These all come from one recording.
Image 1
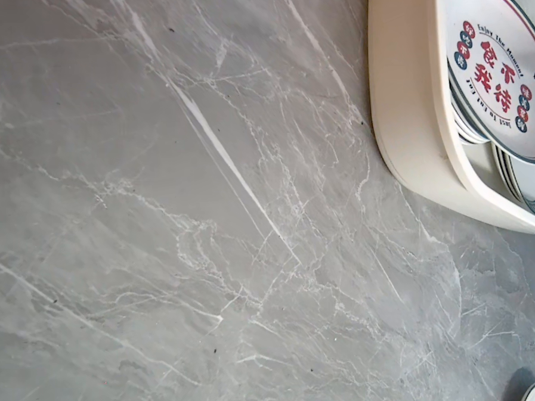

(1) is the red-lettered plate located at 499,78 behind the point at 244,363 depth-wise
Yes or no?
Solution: Yes.
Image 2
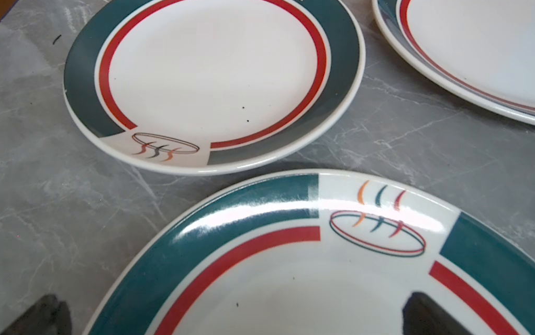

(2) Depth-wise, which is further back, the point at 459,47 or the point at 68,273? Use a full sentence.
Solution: Of the point at 459,47 and the point at 68,273, the camera is farther from the point at 459,47.
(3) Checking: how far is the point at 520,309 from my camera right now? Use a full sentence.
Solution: The distance from the camera to the point at 520,309 is 15.6 cm.
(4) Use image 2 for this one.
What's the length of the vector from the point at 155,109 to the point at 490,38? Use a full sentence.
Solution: A string stretched from the point at 155,109 to the point at 490,38 would measure 24.1 cm.
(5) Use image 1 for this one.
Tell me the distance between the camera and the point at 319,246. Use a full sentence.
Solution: Seen from the camera, the point at 319,246 lies at a depth of 30.0 cm.
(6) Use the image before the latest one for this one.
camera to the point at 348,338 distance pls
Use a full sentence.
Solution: Relative to the camera, the point at 348,338 sits at a depth of 30.6 cm.
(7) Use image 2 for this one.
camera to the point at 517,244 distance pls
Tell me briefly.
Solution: The depth of the point at 517,244 is 18.7 cm.
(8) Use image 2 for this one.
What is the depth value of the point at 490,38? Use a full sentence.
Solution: The point at 490,38 has a depth from the camera of 26.0 cm.
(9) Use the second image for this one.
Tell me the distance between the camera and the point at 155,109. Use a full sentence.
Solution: The distance between the lens and the point at 155,109 is 22.2 cm.
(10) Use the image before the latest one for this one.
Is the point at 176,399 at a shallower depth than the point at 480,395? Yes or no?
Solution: Yes.
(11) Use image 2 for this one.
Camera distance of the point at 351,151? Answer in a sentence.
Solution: The camera's distance to the point at 351,151 comes out to 21.4 cm.
